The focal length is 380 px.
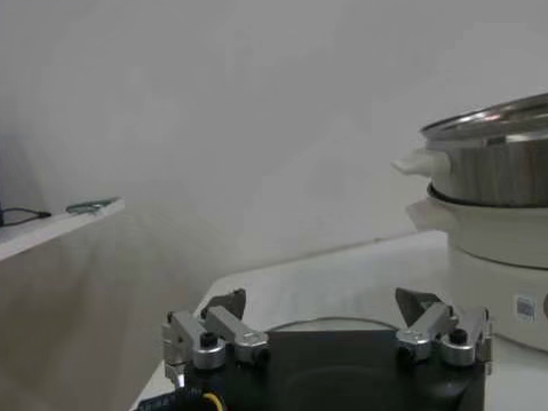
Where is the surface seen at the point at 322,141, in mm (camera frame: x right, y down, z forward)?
(95, -124, 727)

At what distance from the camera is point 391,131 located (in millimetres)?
705

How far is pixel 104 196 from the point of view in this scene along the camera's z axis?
2.647 ft

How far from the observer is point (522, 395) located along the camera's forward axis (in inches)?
11.60

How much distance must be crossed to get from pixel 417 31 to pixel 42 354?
105.4cm

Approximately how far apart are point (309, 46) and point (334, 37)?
0.049 metres

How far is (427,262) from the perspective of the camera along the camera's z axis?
59.0cm

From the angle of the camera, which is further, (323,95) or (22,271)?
(22,271)

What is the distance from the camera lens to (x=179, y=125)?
75.8cm

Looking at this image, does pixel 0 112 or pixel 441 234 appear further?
pixel 0 112

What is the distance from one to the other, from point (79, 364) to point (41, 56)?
0.668m

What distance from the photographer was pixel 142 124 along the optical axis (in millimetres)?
767

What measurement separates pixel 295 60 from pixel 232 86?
0.130 m

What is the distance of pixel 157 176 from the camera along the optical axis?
78.5cm

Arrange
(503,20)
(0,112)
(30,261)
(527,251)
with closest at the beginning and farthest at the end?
(527,251), (503,20), (0,112), (30,261)

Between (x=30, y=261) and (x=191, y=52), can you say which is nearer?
(x=191, y=52)

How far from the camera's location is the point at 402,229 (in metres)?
0.743

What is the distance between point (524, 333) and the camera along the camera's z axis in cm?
32.7

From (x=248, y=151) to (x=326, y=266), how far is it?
0.269 m

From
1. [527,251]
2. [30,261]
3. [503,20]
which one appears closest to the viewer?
[527,251]

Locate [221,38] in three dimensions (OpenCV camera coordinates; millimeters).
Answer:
(-97, -313, 714)

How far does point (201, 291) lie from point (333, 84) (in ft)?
1.658

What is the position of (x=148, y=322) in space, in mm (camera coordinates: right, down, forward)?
(-276, 258, 850)
